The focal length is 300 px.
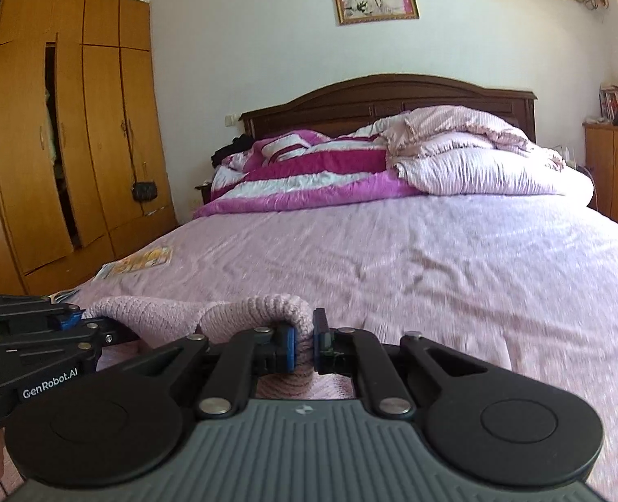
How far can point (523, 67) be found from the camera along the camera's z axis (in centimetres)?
141.9

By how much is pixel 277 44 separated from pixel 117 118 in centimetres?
136.9

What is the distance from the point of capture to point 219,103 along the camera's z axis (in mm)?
2149

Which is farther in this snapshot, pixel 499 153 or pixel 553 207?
pixel 499 153

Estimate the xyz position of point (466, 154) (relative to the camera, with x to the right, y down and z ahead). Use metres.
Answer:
(0.621, -0.377, 1.042)

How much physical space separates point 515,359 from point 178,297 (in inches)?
23.48

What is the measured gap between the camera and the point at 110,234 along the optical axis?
1.915m

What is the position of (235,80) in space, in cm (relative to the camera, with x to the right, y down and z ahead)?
(-57.0, -131.7, 204.6)

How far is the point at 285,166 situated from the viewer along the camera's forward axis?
167.5cm

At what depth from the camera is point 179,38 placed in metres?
1.996

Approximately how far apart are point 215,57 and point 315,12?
0.876 m

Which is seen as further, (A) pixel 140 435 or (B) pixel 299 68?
(B) pixel 299 68

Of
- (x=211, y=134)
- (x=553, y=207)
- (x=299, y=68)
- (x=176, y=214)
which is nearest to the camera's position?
(x=553, y=207)

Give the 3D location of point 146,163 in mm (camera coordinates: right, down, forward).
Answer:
(-1379, -742, 2253)

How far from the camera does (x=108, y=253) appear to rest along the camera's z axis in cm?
188.8

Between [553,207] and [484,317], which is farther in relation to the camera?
[553,207]

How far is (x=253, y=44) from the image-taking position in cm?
189.4

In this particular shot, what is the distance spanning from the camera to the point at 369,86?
1781 mm

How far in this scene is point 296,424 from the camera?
2.05 inches

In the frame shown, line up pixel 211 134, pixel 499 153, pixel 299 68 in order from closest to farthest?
pixel 499 153 → pixel 299 68 → pixel 211 134

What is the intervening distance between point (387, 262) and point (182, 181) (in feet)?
7.764

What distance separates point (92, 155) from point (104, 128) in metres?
0.249

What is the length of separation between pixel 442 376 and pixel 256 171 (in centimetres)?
181.0
